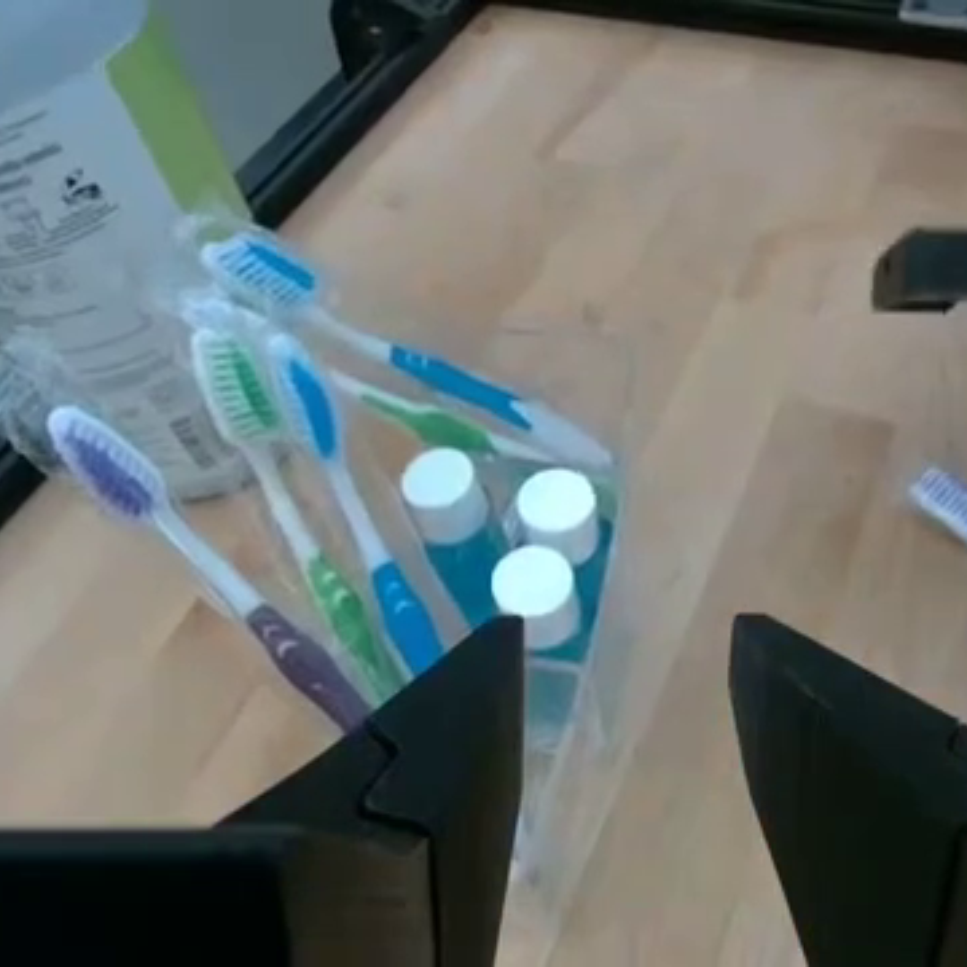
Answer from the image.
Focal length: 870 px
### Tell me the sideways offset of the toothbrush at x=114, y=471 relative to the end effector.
10.8 centimeters left

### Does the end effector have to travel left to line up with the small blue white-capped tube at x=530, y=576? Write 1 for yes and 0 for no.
1

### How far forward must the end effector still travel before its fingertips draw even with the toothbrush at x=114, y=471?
9.1 centimeters

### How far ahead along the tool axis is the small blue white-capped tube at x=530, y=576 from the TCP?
11.6 centimeters

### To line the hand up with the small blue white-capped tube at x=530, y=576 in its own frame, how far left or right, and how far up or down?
1.4 centimeters left, then 4.6 centimeters down

